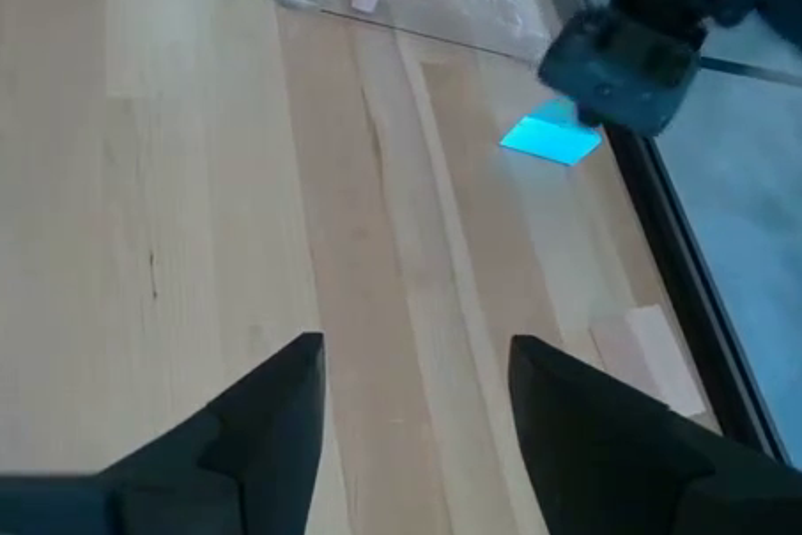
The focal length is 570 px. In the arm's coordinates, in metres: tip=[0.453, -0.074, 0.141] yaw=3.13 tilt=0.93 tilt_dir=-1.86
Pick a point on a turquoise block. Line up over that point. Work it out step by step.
Turquoise block: pixel (547, 135)
Spot straight below the gripper: (257, 493)
Offset right in the image ~ 0.157 m
Offset up in the image ~ 0.220 m
Image right, in the arm's axes = (cos(yaw), sin(yaw)) = (cos(3.13), sin(3.13)) = (-1.000, 0.012)
Image up, in the arm's axes = (-sin(yaw), cos(yaw)) = (-0.012, -1.000)
Move = offset right * image right + offset up * image up = 0.157 * (-1.000, 0.012) + 0.220 * (-0.012, -1.000) = (-0.160, -0.218) m
Goal = tip + move = (0.453, -0.074) + (-0.160, -0.218) = (0.293, -0.292) m
Distance to move = sqrt((-0.160)**2 + (-0.218)**2) = 0.270 m
Lined up to begin with (within 0.02 m)? 0.270 >= 0.02, so no
